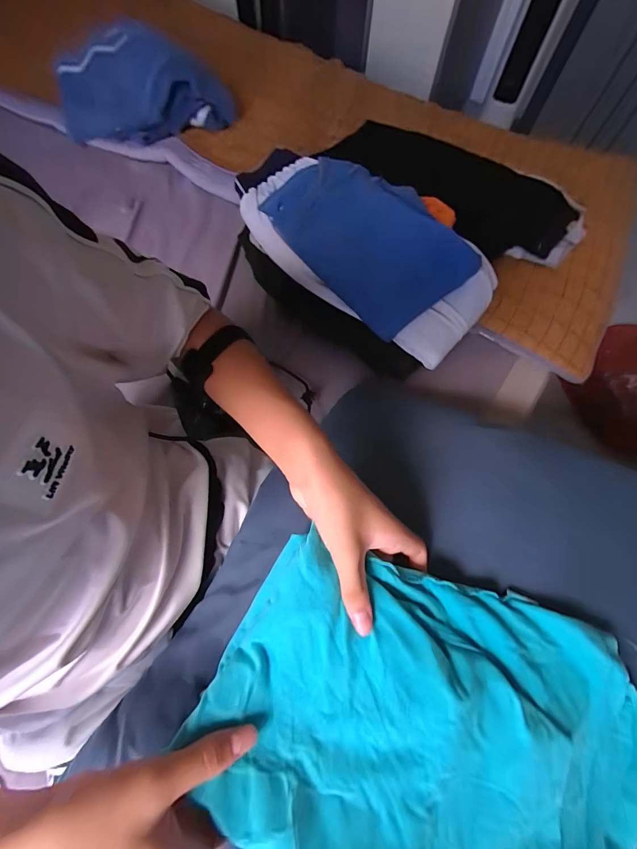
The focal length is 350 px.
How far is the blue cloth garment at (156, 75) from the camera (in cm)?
77.2
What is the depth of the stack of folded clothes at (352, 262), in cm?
55.4
